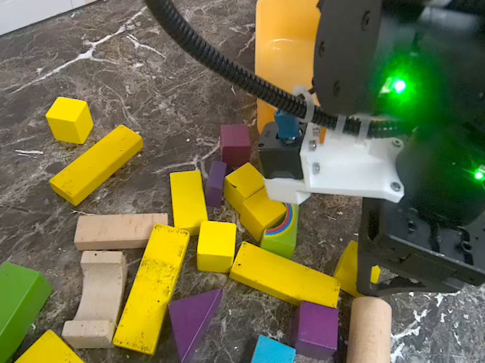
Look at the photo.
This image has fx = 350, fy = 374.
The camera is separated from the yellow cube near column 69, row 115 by 0.340 m.
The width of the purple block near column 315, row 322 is 0.033 m.
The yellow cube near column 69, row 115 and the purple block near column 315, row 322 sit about 0.291 m from each other.
